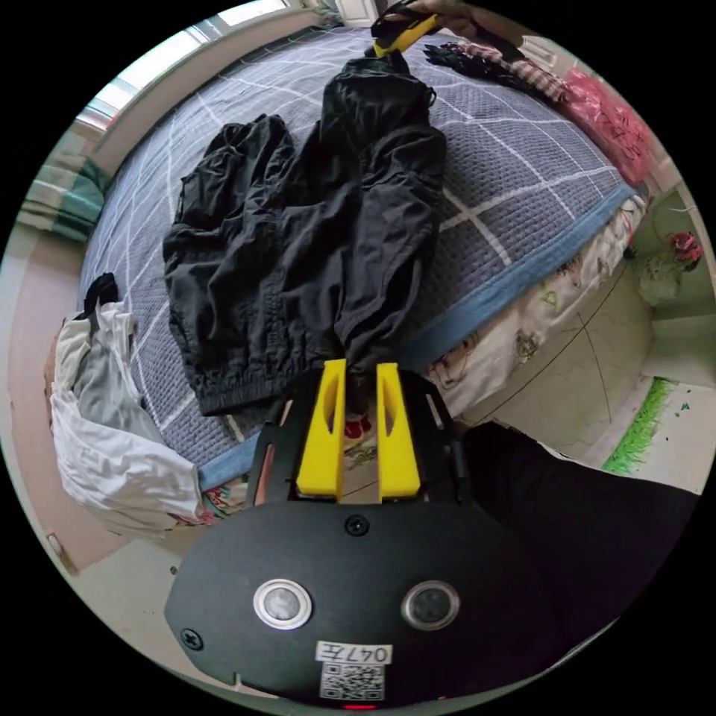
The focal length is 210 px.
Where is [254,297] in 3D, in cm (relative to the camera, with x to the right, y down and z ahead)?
(-11.6, -7.1, 20.6)

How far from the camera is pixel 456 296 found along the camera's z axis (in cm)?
19.4

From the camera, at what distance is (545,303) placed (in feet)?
0.630

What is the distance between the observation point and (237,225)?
0.219m

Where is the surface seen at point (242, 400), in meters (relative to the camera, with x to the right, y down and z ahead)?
(-0.131, 0.042, 0.209)

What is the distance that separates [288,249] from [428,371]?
0.196 m

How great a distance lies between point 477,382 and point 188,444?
400 millimetres

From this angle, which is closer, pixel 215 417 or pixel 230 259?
pixel 230 259

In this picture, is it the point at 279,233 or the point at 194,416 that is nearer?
the point at 279,233

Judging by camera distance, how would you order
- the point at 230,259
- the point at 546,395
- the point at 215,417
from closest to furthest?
the point at 230,259, the point at 215,417, the point at 546,395

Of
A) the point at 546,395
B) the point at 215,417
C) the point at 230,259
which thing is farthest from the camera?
the point at 546,395

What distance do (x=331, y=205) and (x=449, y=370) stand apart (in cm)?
21.6

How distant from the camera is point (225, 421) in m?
0.224

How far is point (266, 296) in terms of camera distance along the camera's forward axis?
203 millimetres

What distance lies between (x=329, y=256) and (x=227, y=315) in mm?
128

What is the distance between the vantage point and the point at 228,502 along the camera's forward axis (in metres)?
0.249

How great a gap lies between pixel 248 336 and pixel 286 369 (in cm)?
5.9

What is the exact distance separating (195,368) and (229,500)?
213 millimetres

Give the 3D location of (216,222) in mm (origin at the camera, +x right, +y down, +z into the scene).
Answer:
(-205, -200, 216)

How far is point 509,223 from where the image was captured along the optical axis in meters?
0.179

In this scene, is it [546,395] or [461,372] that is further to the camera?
[546,395]

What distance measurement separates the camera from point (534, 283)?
18.4 cm

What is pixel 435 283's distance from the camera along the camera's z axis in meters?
0.197
